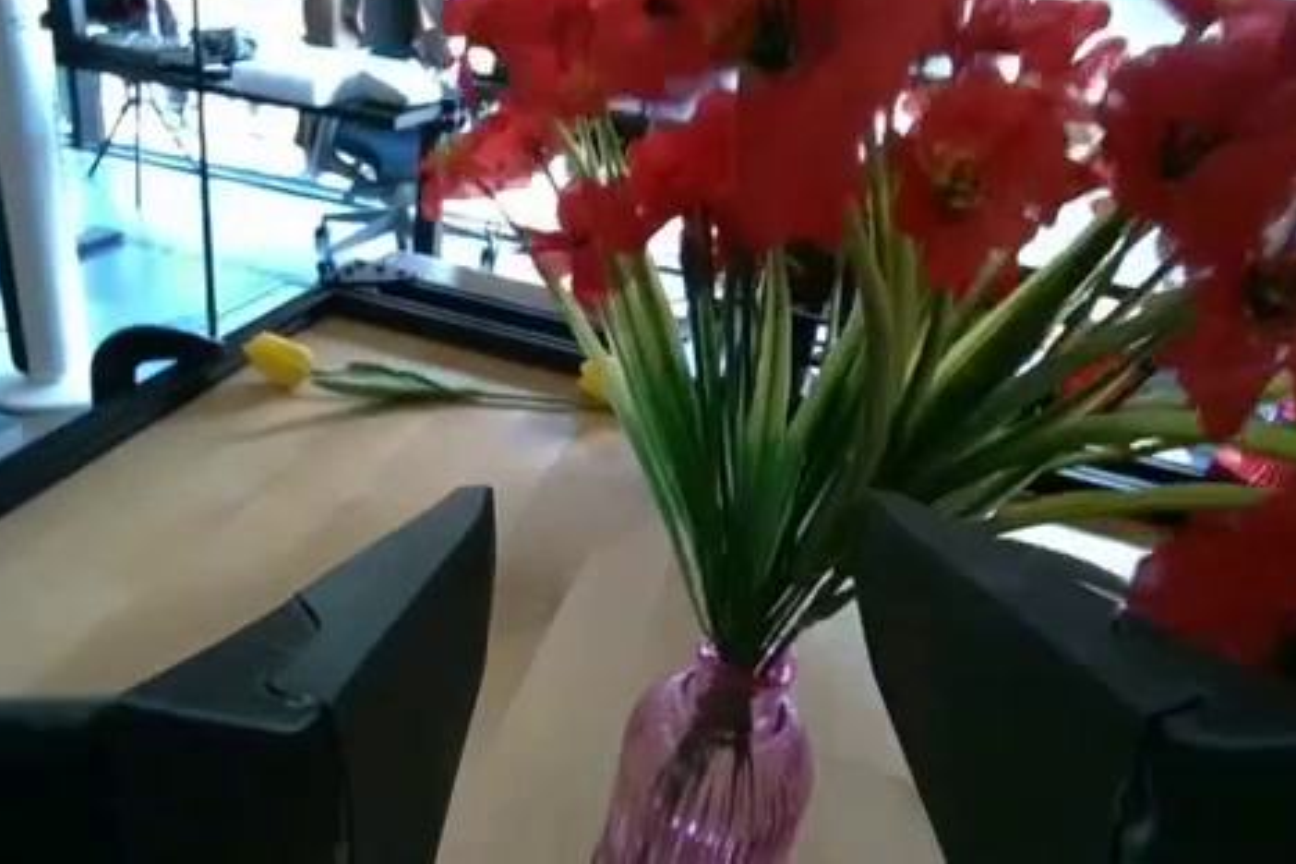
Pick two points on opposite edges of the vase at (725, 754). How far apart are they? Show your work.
Real size: about 5.9 cm
Opposite edges: (621, 754), (810, 754)
Size in pixels = 810 - 621 = 189 px
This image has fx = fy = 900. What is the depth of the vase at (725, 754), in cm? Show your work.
Distance = focal length * real size / size in pixels = 900 * 5.9 / 189 = 28.1 cm
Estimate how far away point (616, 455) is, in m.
0.620
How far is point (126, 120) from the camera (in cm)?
353.0
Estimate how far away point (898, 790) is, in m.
0.391
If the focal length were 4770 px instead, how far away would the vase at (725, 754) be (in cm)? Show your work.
Distance = focal length * real size / size in pixels = 4770 * 5.9 / 189 = 148.9 cm
